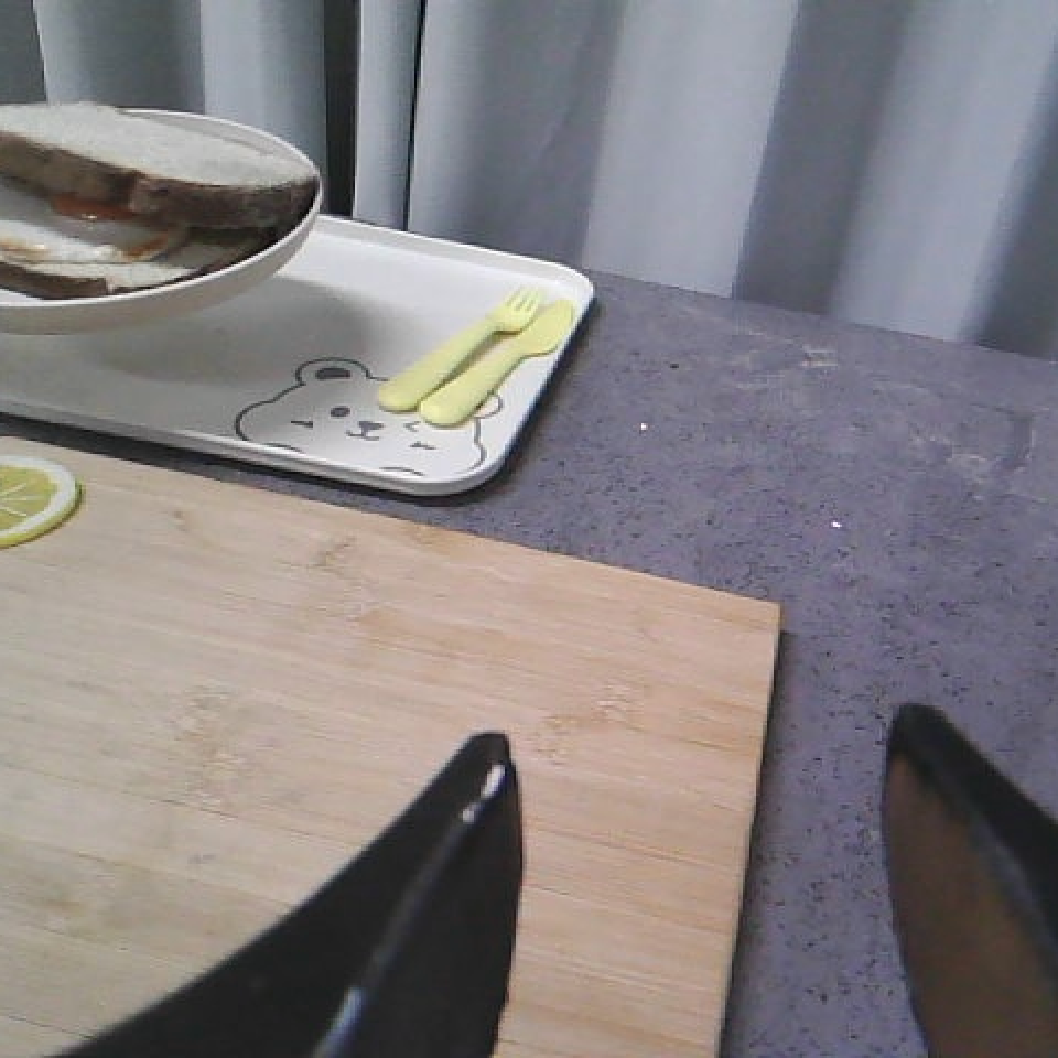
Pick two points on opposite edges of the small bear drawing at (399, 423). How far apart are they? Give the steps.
Actual span ≈ 10.3 cm
Edges: (275, 394), (481, 443)
Apparent span = √((481 - 275)² + (443 - 394)²) = 212 px
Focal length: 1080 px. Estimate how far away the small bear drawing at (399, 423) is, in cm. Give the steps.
Depth = focal length × actual span / apparent span = 1080 × 10.3 / 212 = 52.5 cm
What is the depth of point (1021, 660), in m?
0.456
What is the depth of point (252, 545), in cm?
41.5
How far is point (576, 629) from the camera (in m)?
0.403
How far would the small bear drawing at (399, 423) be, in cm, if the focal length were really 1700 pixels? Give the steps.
Depth = focal length × actual span / apparent span = 1700 × 10.3 / 212 = 82.6 cm
